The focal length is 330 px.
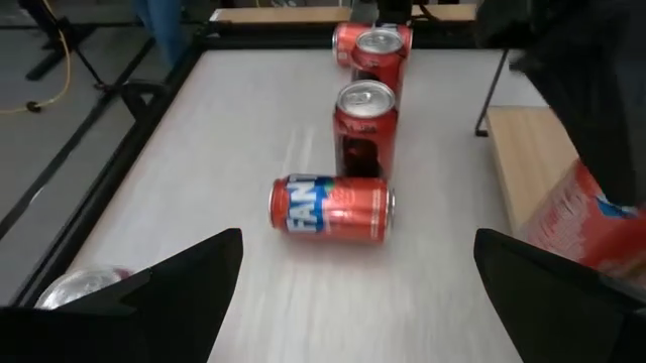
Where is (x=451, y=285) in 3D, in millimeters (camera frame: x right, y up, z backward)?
(123, -99, -318)

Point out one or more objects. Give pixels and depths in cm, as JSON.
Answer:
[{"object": "red Fanta can", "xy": [331, 210], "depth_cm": 31.1}]

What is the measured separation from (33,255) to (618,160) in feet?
5.843

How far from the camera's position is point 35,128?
1824 millimetres

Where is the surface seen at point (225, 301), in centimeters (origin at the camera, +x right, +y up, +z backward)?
(-2.9, -3.4, -9.4)

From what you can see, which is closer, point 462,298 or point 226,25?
point 462,298

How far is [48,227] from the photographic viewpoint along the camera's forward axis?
1390 millimetres

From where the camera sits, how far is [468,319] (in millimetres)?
298

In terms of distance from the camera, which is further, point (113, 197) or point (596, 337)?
point (113, 197)

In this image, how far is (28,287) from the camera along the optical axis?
1.085ft

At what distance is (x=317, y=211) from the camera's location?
312mm

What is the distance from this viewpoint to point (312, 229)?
32.1 centimetres

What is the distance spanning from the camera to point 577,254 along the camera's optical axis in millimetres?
219

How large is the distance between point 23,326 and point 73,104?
2459mm

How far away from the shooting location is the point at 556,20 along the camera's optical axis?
0.132 m

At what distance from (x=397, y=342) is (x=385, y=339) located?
0.035 ft

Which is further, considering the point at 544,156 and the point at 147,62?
the point at 147,62

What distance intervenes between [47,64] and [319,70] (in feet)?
8.540
